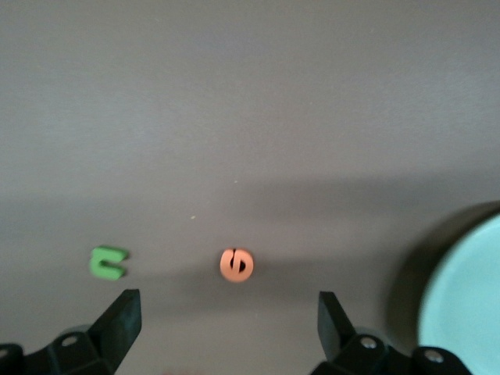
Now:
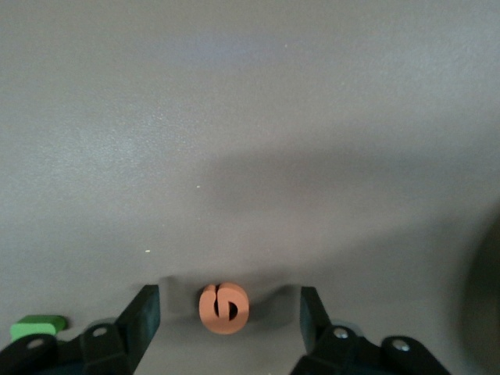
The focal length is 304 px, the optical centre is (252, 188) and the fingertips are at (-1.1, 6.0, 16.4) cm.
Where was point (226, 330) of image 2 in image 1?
[235, 278]
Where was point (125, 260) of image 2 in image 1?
[175, 222]
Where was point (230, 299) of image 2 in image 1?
[242, 259]
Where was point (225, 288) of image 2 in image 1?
[240, 252]
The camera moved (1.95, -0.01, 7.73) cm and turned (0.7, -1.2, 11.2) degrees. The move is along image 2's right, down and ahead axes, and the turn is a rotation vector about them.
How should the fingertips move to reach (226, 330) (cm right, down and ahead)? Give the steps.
Match in image 1: (235, 278)
Lens distortion: small
Corrected for the turn = (235, 278) rotated by (-0.7, 1.2, -11.2) degrees = (260, 283)
Shift in y = 283 - 330 = -47 px
Pixels from centre = 283 - 188 = 95 px
Depth = (focal length * move down - pixels from centre * move ahead) / shift = (304 * (-0.01) - 95 * 7.73) / (-47) = (-3.04 - 734.35) / (-47) = -737.39 / (-47) = 15.7 cm
Right of the camera = (x - centre x) * depth / focal length = (226 - 252) * 15.7 / 304 = -1.3 cm
Down from the camera = (y - centre y) * depth / focal length = (330 - 188) * 15.7 / 304 = 7.3 cm
Offset = (right, down, depth) - fingertips = (-1.3, 7.3, 15.7) - (-1.1, 6.0, 16.4) = (-0.2, 1.3, -0.7) cm
Between the fingers? maybe
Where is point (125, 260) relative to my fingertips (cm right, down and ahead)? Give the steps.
Match in image 1: (175, 222)
Lens distortion: small
Corrected for the turn = (175, 222) rotated by (-0.7, 1.2, -11.2) degrees = (190, 239)
Shift in x = 190 - 125 = 65 px
Pixels from centre = 190 - 252 = -62 px
Depth = (focal length * move right - pixels from centre * move ahead) / shift = (304 * 1.95 - (-62) * 7.73) / 65 = (592.8 - (-479.26)) / 65 = 1072.06 / 65 = 16.5 cm
Right of the camera = (x - centre x) * depth / focal length = (125 - 252) * 16.5 / 304 = -6.9 cm
Down from the camera = (y - centre y) * depth / focal length = (260 - 188) * 16.5 / 304 = 3.9 cm
Offset = (right, down, depth) - fingertips = (-6.9, 3.9, 16.5) - (-1.1, 6.0, 16.4) = (-5.8, -2.1, 0.1) cm
Between the fingers? no
